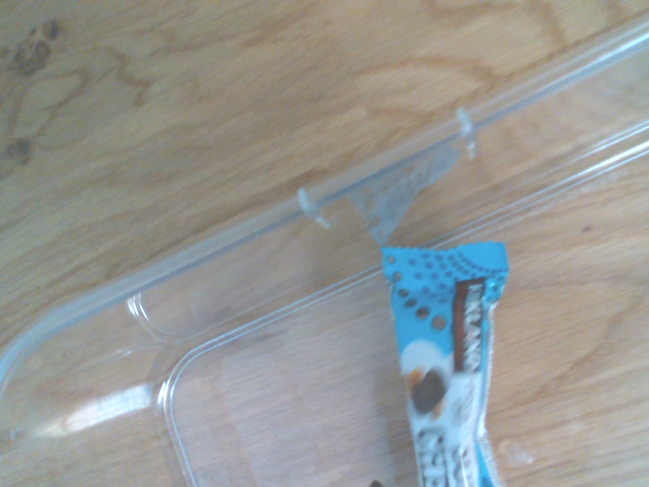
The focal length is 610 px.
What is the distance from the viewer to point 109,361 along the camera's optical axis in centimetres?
24.8

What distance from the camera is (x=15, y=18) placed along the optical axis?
26.4cm

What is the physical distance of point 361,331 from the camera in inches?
8.96

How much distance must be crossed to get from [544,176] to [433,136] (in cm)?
4.1

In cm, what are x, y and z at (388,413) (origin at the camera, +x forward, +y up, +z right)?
(22.5, -6.4, 2.3)

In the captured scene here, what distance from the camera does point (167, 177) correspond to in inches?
9.71

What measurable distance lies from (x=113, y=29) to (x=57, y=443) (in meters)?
0.17

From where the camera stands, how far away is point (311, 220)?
0.760 feet

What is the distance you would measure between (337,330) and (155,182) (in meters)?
0.09

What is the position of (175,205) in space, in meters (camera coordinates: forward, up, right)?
(0.246, 0.013, -0.060)

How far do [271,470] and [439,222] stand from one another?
11.2cm

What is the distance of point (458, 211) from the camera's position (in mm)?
220

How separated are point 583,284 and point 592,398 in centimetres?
3.8

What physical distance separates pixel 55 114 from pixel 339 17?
0.12m

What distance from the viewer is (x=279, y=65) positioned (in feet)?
0.77

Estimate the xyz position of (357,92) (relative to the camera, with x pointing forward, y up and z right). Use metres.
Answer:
(0.228, 0.054, 0.012)

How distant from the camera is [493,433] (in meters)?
0.22

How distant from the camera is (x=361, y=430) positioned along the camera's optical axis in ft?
0.74
